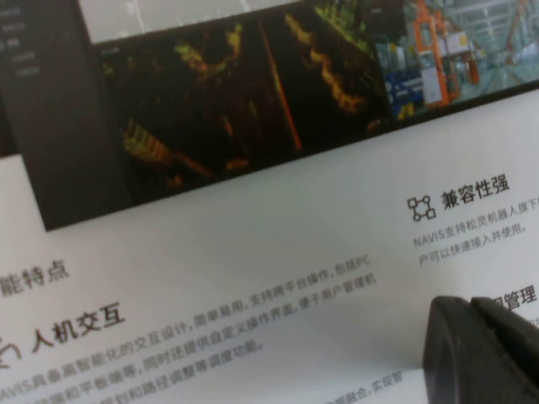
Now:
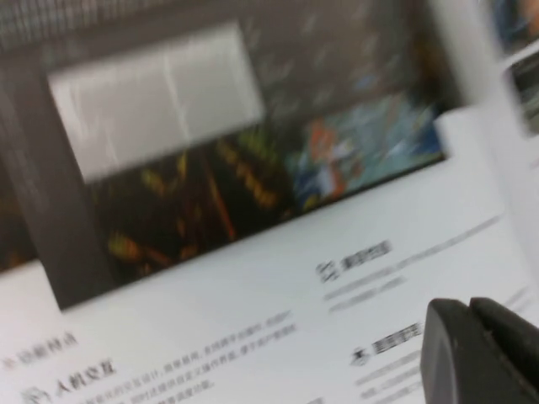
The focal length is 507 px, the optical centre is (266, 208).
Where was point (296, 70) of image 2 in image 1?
out of view
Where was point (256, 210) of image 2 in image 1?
[333, 116]
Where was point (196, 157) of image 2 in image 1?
[255, 33]
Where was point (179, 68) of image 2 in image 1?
out of view
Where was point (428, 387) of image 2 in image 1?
on the gripper
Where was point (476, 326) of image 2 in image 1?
on the gripper
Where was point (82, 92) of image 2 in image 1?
out of view
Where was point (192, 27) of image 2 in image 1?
out of view
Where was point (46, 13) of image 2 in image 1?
out of view
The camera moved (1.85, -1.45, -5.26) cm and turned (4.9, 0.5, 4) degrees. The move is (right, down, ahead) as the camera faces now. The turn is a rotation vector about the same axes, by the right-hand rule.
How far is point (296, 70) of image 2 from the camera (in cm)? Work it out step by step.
Same point in image 1: out of view, so can't triangulate
Depth by eye ≈ 19.7 cm
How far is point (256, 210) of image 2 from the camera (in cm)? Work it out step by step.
Same point in image 1: (333, 116)
Lens distortion: small
With the camera's turn undone = (333, 116) rotated by (-4.9, -0.5, -4) degrees = (323, 156)
Parallax in x = 323 - 256 = 67 px
Pixels from centre = 323 - 266 = 57 px
Depth = (focal length × move right - pixels from centre × move ahead) / parallax = (507 × 1.85 - 57 × (-5.26)) / 67 = (937.95 - (-299.82)) / 67 = 1237.77 / 67 = 18.5 cm
